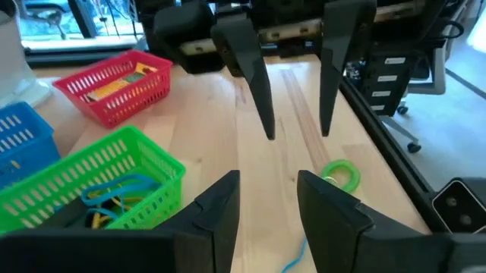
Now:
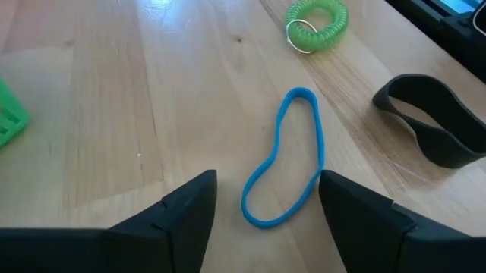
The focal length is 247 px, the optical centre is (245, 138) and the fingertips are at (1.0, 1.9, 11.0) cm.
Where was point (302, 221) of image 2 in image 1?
out of view
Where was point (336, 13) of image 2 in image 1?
[353, 173]
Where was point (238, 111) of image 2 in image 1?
[285, 227]
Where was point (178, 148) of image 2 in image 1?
[250, 239]
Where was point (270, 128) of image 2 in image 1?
[301, 240]
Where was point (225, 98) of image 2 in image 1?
[279, 217]
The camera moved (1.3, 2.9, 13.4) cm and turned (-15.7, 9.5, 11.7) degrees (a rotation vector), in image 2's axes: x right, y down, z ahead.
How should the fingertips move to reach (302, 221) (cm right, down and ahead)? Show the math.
Same point in image 1: out of view, so can't triangulate
Depth ≈ 10.7 cm
Right of the camera = (x − centre x) × depth / focal length = (302 − 245) × 10.7 / 247 = 2.5 cm
Down from the camera = (y − centre y) × depth / focal length = (221 − 138) × 10.7 / 247 = 3.6 cm
Offset = (right, down, depth) − fingertips = (2.5, 3.6, 10.7) − (1.0, 1.9, 11.0) = (1.5, 1.7, -0.3) cm
Between the fingers? maybe
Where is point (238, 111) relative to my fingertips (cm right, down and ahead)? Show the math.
Same point in image 1: (285, 227)
Lens distortion: small
Corrected for the turn = (285, 227) rotated by (15.7, -9.5, -11.7) degrees = (252, 150)
Disparity in y = 150 − 111 = 39 px
Pixels from centre = 150 − 138 = 12 px
Depth = (focal length × move down − pixels from centre × move ahead) / disparity = (247 × 2.9 − 12 × 13.4) / 39 = (716.3 − 160.8) / 39 = 555.5 / 39 = 14.2 cm
Right of the camera = (x − centre x) × depth / focal length = (238 − 245) × 14.2 / 247 = -0.4 cm
Down from the camera = (y − centre y) × depth / focal length = (111 − 138) × 14.2 / 247 = -1.6 cm
Offset = (right, down, depth) − fingertips = (-0.4, -1.6, 14.2) − (1.0, 1.9, 11.0) = (-1.4, -3.5, 3.2) cm
Between the fingers? no
